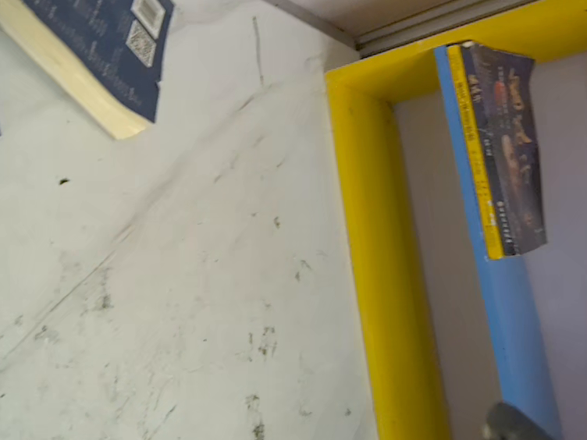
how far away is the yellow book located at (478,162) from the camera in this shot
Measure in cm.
56.6
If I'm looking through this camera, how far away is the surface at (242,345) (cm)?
44.1
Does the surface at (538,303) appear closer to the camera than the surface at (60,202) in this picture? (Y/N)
N.
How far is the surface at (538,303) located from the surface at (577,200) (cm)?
13.0
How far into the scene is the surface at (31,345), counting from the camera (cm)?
28.1
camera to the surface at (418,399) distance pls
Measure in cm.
72.0
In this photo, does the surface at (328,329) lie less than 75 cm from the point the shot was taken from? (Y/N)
Y.
